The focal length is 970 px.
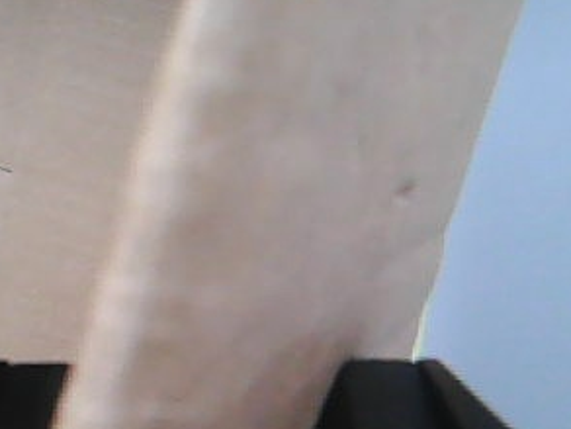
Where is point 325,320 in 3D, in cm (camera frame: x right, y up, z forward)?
(0.4, -1.1, 10.5)

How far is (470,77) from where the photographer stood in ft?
0.58

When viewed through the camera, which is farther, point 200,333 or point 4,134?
point 4,134

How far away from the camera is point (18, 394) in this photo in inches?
3.81

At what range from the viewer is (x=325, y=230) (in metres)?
0.10

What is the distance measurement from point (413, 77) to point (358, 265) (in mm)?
26

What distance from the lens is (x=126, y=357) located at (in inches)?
2.75

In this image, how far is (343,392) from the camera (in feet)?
0.34

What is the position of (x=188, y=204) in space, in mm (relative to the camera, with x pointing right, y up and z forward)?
(-7, 1, 71)

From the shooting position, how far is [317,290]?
0.10m

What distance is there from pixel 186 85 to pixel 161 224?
0.034 ft

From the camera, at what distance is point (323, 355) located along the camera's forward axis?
0.10 metres

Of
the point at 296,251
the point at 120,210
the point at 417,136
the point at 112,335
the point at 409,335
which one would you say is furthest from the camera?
the point at 120,210

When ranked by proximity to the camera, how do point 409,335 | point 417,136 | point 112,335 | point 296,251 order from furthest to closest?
point 409,335 > point 417,136 > point 296,251 > point 112,335

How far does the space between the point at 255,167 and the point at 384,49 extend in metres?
0.04

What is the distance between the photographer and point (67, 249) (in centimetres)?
32.7

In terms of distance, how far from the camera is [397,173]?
135 millimetres

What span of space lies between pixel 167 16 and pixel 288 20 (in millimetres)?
238

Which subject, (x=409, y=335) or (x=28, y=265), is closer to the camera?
(x=409, y=335)

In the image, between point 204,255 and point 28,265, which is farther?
point 28,265

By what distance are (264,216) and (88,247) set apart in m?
0.25

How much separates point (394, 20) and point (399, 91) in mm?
14

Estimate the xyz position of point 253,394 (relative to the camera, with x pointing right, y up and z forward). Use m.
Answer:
(-0.003, -0.016, 0.085)
